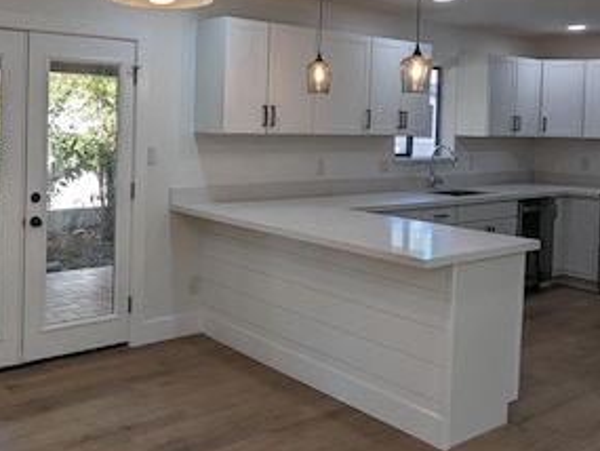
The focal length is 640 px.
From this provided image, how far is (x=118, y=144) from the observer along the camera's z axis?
13.4 ft

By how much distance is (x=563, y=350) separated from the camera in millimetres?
5045

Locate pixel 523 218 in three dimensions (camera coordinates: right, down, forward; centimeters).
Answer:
(195, -12, 646)

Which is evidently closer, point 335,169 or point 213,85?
point 213,85

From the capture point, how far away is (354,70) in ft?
16.8

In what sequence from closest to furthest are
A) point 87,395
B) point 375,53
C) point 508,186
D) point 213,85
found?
point 87,395, point 213,85, point 375,53, point 508,186

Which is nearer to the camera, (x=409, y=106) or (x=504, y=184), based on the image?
(x=409, y=106)

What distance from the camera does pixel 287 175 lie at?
5.21m

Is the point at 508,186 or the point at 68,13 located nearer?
the point at 68,13

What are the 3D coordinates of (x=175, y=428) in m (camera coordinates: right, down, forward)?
(-0.64, 1.01, 3.33)

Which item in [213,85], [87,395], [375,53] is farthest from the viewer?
[375,53]

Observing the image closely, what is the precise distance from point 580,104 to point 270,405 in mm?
4981

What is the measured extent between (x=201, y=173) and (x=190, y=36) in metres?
0.99

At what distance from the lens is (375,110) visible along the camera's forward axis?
5.34 meters

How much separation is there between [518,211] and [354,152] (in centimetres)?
165

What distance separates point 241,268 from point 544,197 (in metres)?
3.45

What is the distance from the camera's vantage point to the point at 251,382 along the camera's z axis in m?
3.99

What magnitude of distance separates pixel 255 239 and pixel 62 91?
1576mm

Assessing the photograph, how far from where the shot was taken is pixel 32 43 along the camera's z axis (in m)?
3.53

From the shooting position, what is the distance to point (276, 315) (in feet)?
13.8

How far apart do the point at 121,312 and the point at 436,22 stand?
4110mm

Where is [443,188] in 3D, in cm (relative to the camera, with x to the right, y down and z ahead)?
(131, -39, 664)

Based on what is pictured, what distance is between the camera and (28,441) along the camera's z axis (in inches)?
120
